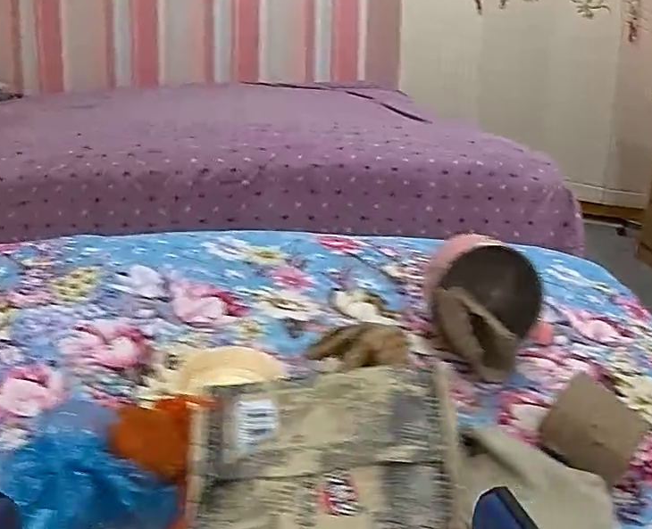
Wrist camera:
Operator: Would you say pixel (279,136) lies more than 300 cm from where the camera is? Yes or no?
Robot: No.
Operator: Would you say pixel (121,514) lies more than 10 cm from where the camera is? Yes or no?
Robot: Yes.
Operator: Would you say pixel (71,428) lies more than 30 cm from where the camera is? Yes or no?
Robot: No.
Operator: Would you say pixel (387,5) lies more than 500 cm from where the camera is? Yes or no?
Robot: No.
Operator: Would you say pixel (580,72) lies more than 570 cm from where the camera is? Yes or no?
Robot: No.
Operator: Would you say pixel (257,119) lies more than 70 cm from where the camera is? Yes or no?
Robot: Yes.
